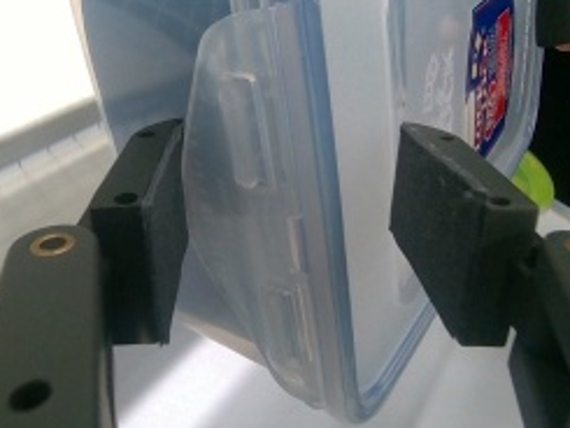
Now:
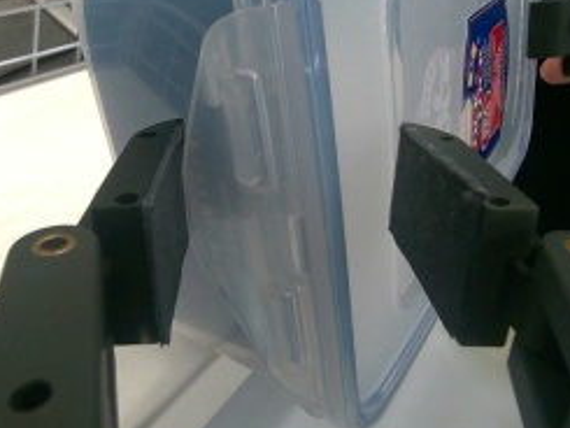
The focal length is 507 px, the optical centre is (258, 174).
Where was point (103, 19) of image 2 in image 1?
moved
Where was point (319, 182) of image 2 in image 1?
moved
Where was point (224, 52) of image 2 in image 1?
moved
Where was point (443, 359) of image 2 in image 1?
hidden
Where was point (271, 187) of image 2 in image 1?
moved
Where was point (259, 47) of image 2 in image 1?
moved
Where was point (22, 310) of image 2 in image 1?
on the gripper
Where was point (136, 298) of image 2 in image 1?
on the gripper
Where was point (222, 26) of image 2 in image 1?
moved
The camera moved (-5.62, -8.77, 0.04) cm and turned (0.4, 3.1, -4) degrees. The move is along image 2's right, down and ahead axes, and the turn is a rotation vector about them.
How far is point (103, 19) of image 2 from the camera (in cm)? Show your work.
Match in image 1: it moved, so can't triangulate
Depth by eye ≈ 13.4 cm
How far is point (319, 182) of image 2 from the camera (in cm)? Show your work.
Match in image 1: it moved, so can't triangulate
Depth by eye ≈ 10.3 cm
